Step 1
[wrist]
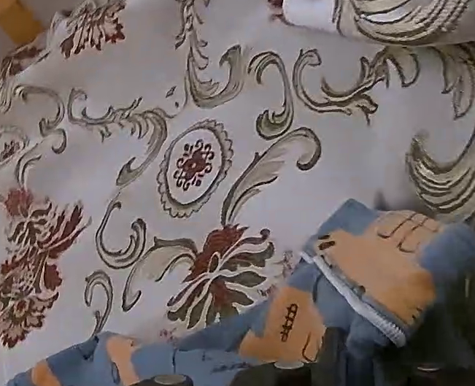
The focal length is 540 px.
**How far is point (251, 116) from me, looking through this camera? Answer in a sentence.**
By my estimate, point (251, 116) is 35.9cm from the camera.

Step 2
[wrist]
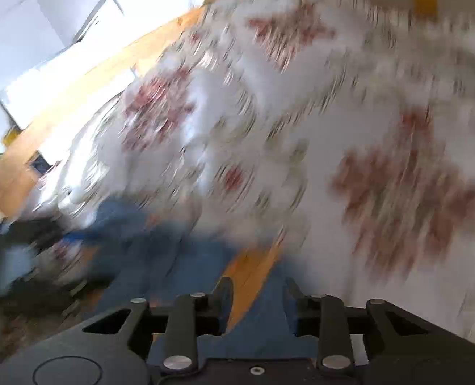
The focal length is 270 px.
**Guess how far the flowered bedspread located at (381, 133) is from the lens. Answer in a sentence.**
Along the camera's viewing axis, the flowered bedspread located at (381, 133) is 27.4cm out.

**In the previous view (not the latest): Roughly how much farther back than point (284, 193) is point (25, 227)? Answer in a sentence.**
Subtracting the depth of point (284, 193) from that of point (25, 227) gives 22.9cm.

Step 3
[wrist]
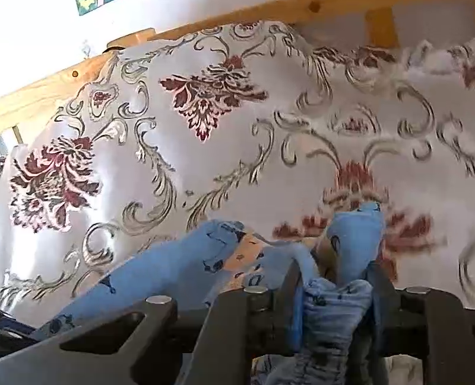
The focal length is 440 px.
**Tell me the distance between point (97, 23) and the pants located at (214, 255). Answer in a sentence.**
Going straight from point (97, 23) to the pants located at (214, 255) covers 92.9cm.

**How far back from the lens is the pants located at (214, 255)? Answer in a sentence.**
By my estimate, the pants located at (214, 255) are 28.3cm from the camera.

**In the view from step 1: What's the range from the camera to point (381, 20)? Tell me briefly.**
Point (381, 20) has a depth from the camera of 19.6cm.

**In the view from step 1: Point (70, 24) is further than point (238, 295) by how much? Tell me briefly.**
The difference in camera distance, point (70, 24) minus point (238, 295), is 33.3cm.

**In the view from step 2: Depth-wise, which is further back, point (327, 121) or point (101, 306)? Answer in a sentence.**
Of point (327, 121) and point (101, 306), the one farther from the camera is point (327, 121).

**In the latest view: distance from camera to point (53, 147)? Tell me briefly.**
From the lens, point (53, 147) is about 58.0cm away.

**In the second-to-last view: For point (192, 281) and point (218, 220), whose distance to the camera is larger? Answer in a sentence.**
Looking at point (192, 281) and point (218, 220), the one further back is point (218, 220).

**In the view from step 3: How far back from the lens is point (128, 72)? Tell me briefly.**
Looking through the camera, point (128, 72) is about 66.9cm away.

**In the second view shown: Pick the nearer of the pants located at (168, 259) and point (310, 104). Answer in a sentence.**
Of point (310, 104) and the pants located at (168, 259), the one nearer the lens is the pants located at (168, 259).

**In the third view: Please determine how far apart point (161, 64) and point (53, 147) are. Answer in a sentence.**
The segment joining point (161, 64) and point (53, 147) has a length of 22.1cm.

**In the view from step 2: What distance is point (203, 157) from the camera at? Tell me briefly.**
The distance from the camera to point (203, 157) is 36.7cm.

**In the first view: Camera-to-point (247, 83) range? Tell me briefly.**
The distance between the lens and point (247, 83) is 37.8cm.

